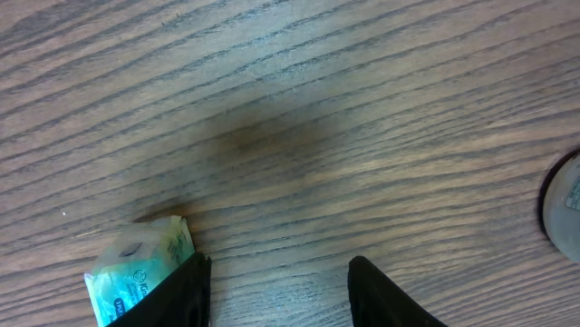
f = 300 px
What direction, left or right, puts the gripper in line with the green packet located at (151, 248)? Reply in plain English. Left, I think.
